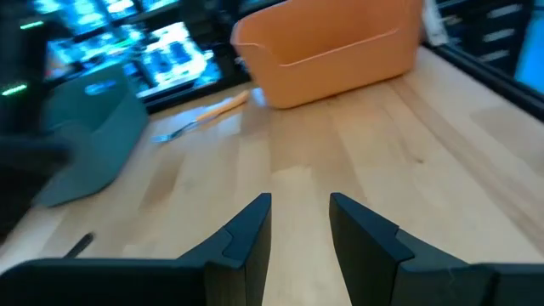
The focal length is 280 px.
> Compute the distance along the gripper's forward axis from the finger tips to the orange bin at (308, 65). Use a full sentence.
The orange bin lies ahead of the gripper tips, along the gripper axis, by 30.3 cm.
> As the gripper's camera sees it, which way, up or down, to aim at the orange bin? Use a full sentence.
To line up on the orange bin, the camera view shows the gripper should go up.
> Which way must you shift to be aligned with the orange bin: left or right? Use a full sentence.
To center on the orange bin, the arm must translate right.
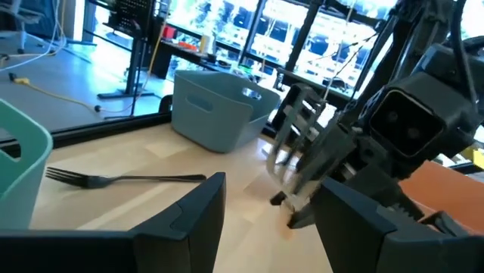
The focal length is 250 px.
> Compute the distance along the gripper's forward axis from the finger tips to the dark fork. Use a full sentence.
The dark fork lies ahead of the gripper tips, along the gripper axis, by 16.9 cm.
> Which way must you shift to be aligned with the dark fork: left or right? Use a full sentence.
To center on the dark fork, the arm must translate left.
